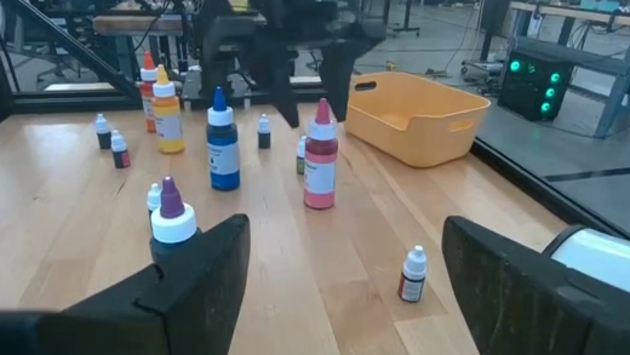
Q: Where along the depth axis is the point at 296,143, counting from the camera? Reply in plain English.
A: Maybe 576 mm.
Q: what is distance of the point at 211,267 to the camera
Reply in plain English.
A: Looks like 75 mm.
Q: The point at 566,144 vs the point at 610,184, which is nearer the lens? Reply in plain English.
A: The point at 610,184, by the look of it.
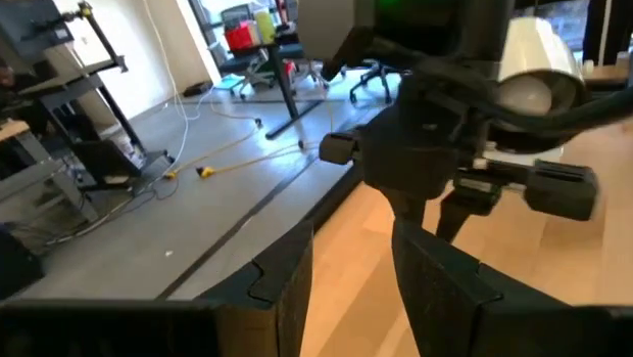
Q: Where along the depth axis is the point at 334,310, counting from the camera? Reply in plain English.
A: Maybe 330 mm.
Q: what is distance of the point at 286,149 to the camera
Reply in plain English.
A: Looks like 2747 mm.
Q: The point at 180,281 vs the point at 21,320, which is nearer the lens? Reply in plain English.
A: The point at 21,320, by the look of it.
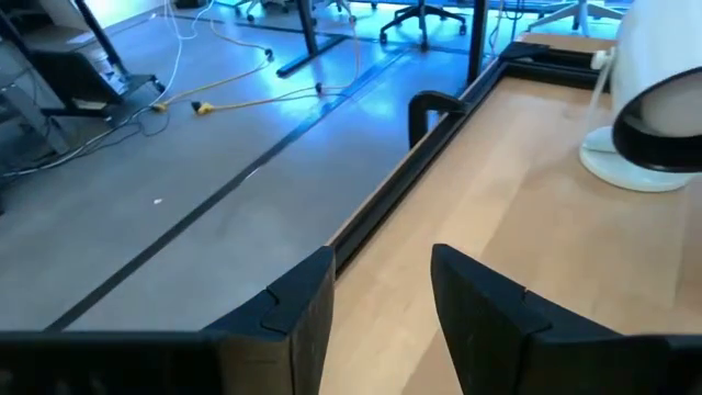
Q: Where along the depth axis is the point at 677,105, counting from the camera? Reply in plain English.
A: Maybe 284 mm.
Q: what is distance of the point at 40,318 to the camera
Reply in plain English.
A: Looks like 1391 mm.
Q: The point at 365,57 vs the point at 680,371, which is nearer the lens? Reply in plain English.
A: The point at 680,371, by the look of it.
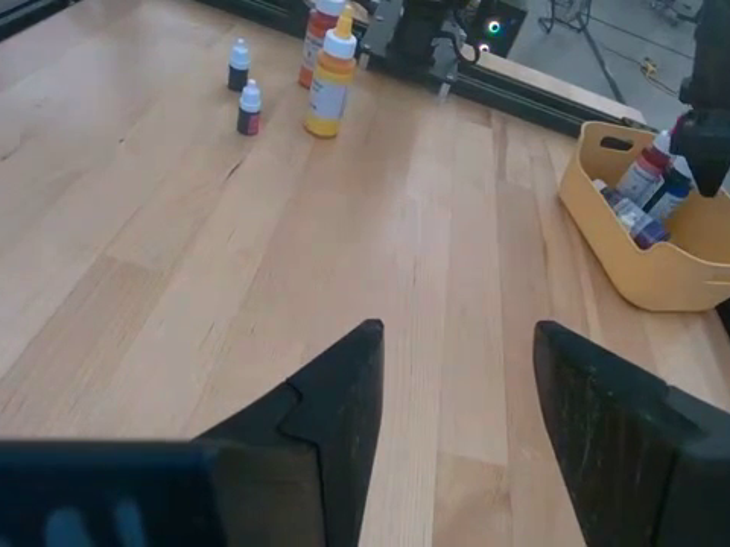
Q: Where along the depth axis is the point at 540,52, counting from the camera? Reply in plain English.
A: Maybe 3096 mm.
Q: what is distance of the point at 169,60 to the camera
Reply in plain English.
A: Looks like 498 mm.
Q: The point at 198,204 vs the point at 256,119, which is nearer the lens? Reply in plain English.
A: The point at 198,204, by the look of it.
